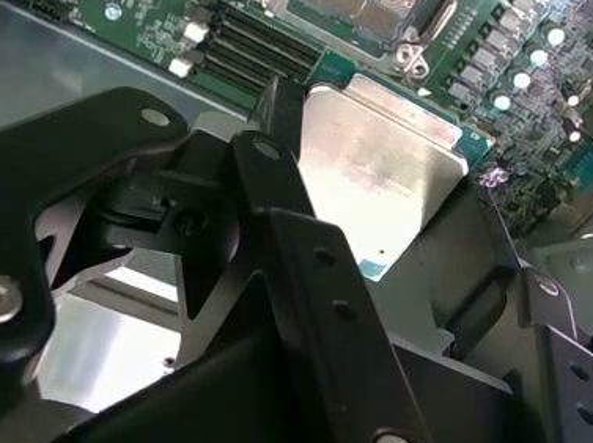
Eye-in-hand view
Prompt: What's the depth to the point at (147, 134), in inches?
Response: 3.9 inches

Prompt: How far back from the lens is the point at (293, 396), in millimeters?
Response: 71 millimeters

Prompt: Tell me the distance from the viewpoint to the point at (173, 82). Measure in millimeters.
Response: 320 millimeters

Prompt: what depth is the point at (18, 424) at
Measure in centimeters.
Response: 6.4 centimeters

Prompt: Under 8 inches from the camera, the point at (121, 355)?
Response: no

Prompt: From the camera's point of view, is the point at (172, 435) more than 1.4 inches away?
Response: yes

